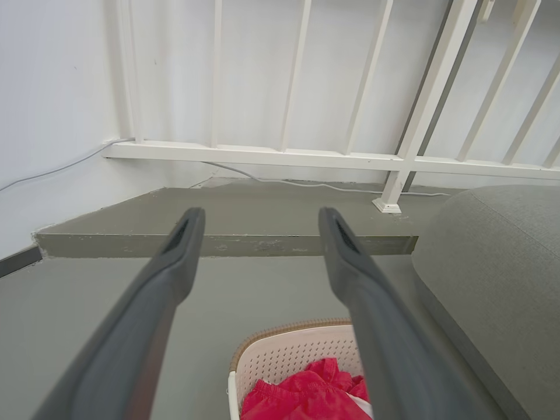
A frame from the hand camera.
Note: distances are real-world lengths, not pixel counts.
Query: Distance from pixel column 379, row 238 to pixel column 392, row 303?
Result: 832 mm.
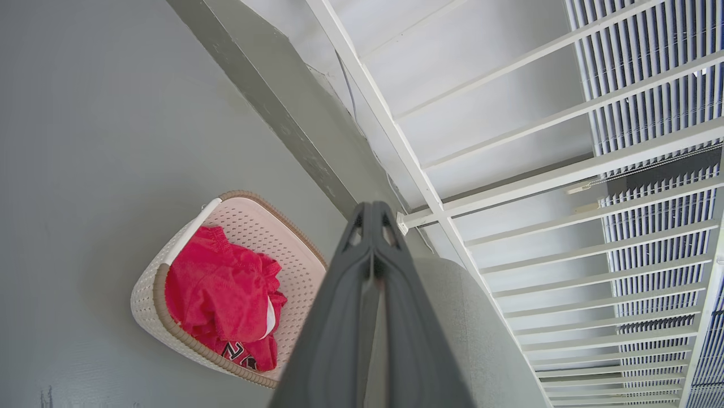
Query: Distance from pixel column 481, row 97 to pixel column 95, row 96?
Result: 1012 mm.
